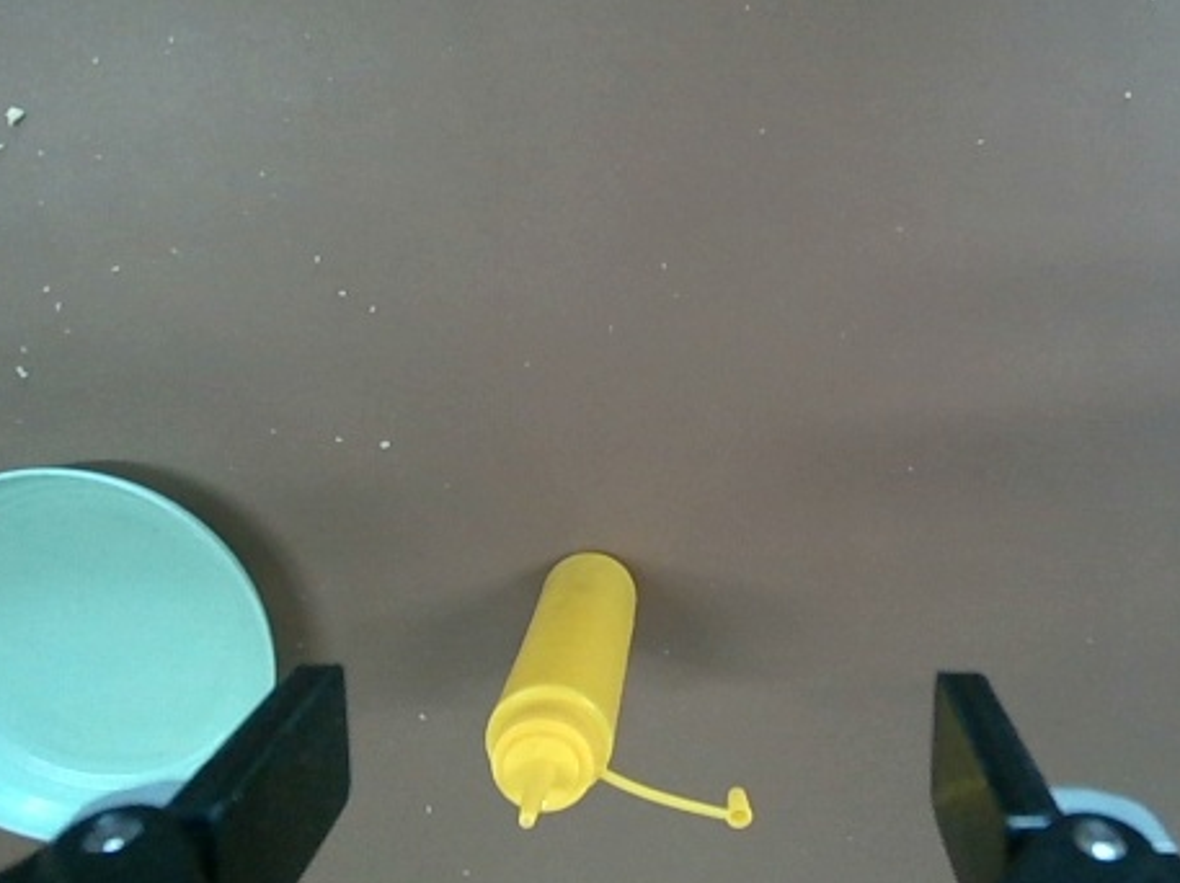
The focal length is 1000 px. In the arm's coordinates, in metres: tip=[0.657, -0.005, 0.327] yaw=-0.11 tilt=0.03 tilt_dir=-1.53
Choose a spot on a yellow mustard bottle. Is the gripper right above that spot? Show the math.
Yellow mustard bottle: pixel (551, 731)
Spot straight below the gripper: (685, 356)
Offset right in the image ≈ -0.049 m
Offset up in the image ≈ -0.115 m
Image right, in the arm's axes = (cos(yaw), sin(yaw)) = (cos(-0.11), sin(-0.11)) = (0.994, -0.110)
Image up, in the arm's axes = (-sin(yaw), cos(yaw)) = (0.110, 0.994)
Move = offset right * image right + offset up * image up = -0.049 * (0.994, -0.110) + (-0.115) * (0.110, 0.994) = (-0.061, -0.109) m
New position = tip + move = (0.657, -0.005) + (-0.061, -0.109) = (0.596, -0.114) m
Length of the move = sqrt((-0.061)^2 + (-0.109)^2) = 0.125 m
Lined up (within 0.02 m)? 0.125 >= 0.02, so no
